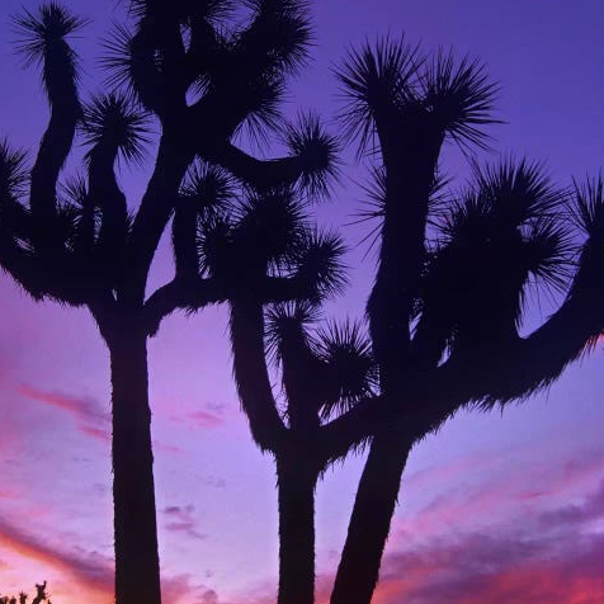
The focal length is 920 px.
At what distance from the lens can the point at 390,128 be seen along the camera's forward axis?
9972mm

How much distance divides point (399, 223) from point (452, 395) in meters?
1.83

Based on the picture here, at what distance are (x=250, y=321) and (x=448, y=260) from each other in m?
2.69

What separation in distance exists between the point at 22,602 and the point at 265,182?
10.8 m

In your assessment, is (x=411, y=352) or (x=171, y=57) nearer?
(x=411, y=352)

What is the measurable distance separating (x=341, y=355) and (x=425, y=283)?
2.31 m

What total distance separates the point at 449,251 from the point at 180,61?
4480 millimetres

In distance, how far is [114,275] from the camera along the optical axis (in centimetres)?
1101

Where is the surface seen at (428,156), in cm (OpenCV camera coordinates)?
(132, -151, 972)

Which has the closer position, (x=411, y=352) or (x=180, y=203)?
(x=411, y=352)

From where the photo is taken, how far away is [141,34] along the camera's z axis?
12037mm

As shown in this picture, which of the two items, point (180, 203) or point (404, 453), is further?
point (180, 203)

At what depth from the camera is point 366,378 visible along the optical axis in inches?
449

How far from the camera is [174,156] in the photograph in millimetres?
11356

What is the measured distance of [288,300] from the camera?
38.0 ft

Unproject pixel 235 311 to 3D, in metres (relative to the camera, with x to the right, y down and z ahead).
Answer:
(-0.81, 0.12, 11.19)

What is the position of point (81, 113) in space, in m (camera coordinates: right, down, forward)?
(-2.94, -2.51, 12.36)

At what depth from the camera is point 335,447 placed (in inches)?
385

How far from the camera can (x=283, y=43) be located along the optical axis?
39.0ft

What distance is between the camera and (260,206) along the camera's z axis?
459 inches

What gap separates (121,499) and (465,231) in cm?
489
